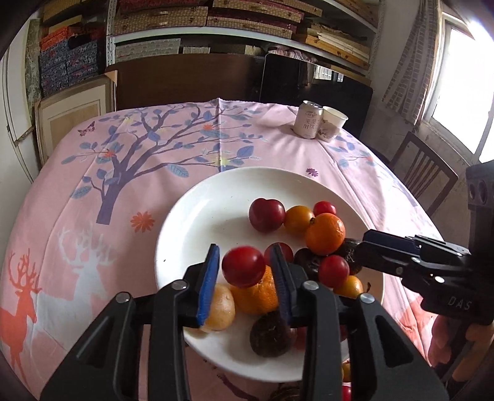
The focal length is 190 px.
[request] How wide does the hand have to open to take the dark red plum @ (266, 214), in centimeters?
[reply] Something like 4.1 cm.
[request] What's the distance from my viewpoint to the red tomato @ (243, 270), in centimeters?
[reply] Its depth is about 10.9 cm.
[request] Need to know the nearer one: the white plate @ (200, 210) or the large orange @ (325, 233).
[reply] The large orange, it seems.
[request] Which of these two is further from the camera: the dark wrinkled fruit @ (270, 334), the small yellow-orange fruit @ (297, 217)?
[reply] The small yellow-orange fruit is more distant.
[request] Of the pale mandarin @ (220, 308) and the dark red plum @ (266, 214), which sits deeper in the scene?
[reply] Looks like the dark red plum.
